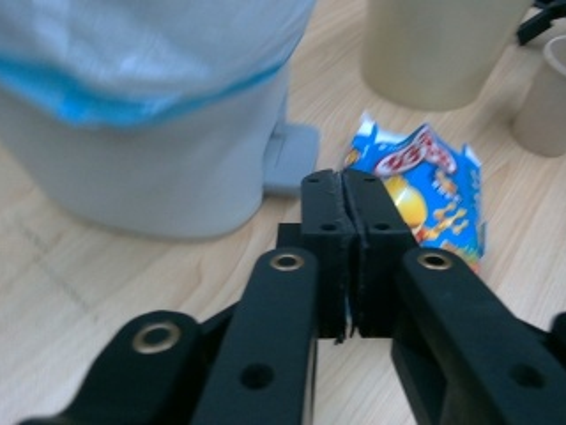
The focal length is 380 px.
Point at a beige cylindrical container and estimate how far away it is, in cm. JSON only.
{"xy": [434, 39], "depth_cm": 32.8}
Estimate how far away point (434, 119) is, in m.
0.380
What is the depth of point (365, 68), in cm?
40.2
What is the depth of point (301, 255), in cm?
8.0
